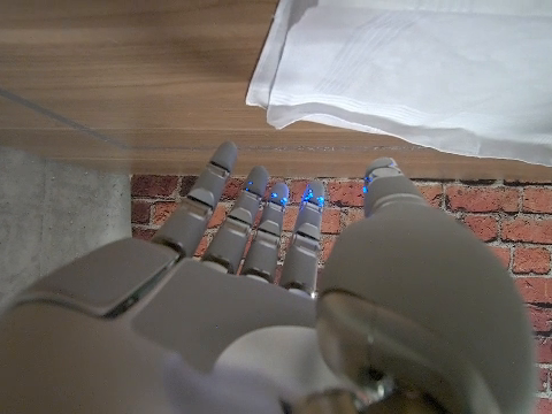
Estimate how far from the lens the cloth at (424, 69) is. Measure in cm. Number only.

19.8

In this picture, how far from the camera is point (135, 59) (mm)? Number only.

201

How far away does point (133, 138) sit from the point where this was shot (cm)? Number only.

39.2

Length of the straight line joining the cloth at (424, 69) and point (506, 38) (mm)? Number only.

47

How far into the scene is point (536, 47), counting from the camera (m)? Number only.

0.173

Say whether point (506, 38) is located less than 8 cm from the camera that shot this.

no

